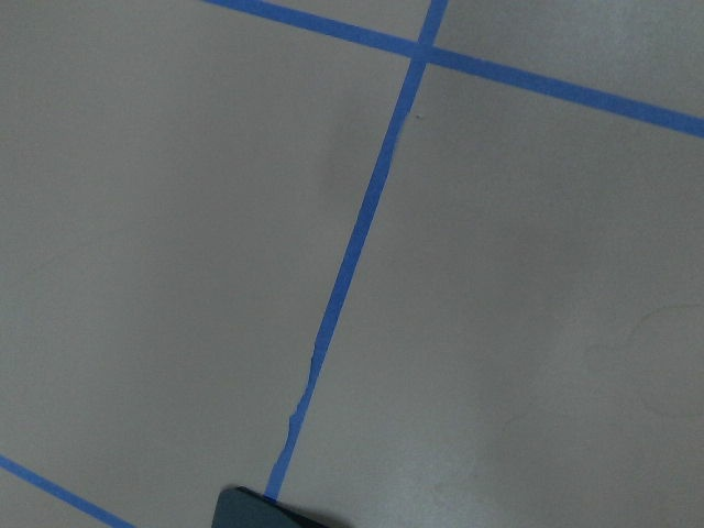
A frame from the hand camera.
- Tell me the distance between the camera and the surface at [244, 29].
- Approximately 33.7 cm.
- Is the surface at [562, 48] in excess of 20 cm from the lens? Reply YES or NO.
- YES
- What's the depth to the surface at [143, 173]?
- Depth: 36.6 cm.
- I'd like the distance from the camera to the surface at [50, 471].
- Looks like 41.2 cm.
